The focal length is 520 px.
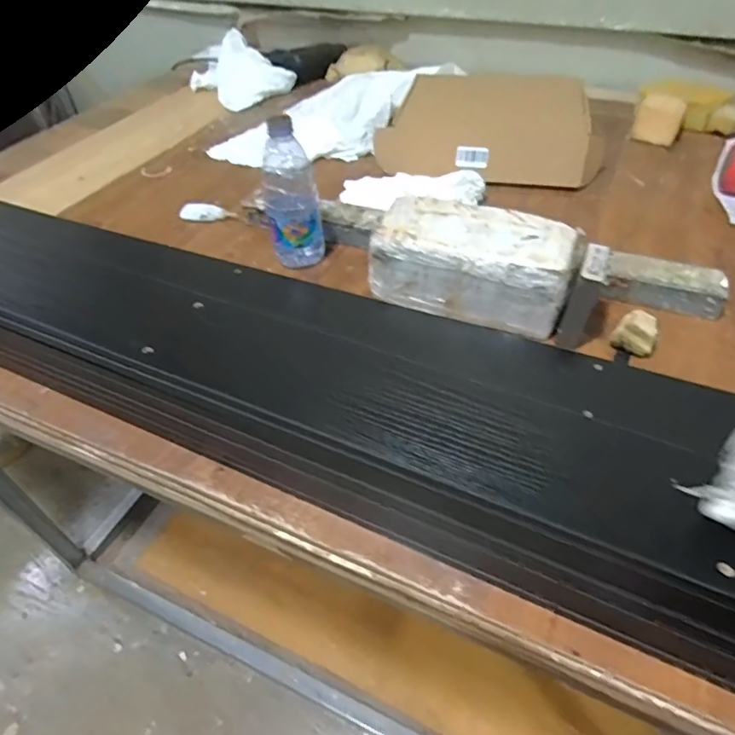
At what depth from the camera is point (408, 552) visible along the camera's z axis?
1.461 feet

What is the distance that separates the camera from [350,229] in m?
0.773

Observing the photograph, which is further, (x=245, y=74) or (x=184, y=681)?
(x=245, y=74)

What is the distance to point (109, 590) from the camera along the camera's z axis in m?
1.318

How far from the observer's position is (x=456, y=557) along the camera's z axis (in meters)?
0.437

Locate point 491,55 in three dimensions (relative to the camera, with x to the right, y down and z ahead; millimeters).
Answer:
(314, -788, 1324)

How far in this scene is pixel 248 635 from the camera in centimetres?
120.5

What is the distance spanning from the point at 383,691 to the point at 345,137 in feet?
3.735

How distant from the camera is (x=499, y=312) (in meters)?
0.612

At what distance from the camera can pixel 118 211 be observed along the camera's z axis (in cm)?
88.5

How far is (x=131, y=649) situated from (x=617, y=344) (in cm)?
124.3

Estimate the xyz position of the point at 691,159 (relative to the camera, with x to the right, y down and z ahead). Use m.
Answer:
(0.594, -0.381, 0.957)

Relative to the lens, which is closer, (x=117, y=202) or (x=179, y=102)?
(x=117, y=202)

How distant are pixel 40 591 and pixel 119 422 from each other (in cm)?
110.2

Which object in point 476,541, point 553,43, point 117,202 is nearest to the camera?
point 476,541

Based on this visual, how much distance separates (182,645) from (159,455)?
904mm

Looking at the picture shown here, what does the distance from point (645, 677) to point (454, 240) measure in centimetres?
44.1

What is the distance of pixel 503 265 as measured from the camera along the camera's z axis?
22.81 inches

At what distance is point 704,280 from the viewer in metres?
0.640

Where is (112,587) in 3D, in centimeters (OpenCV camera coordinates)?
(-64.3, 55.5, 131.8)

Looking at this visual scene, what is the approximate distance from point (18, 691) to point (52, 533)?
0.345 meters

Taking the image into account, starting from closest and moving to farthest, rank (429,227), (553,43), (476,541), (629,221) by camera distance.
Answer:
(476,541)
(429,227)
(629,221)
(553,43)

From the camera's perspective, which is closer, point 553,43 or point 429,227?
point 429,227
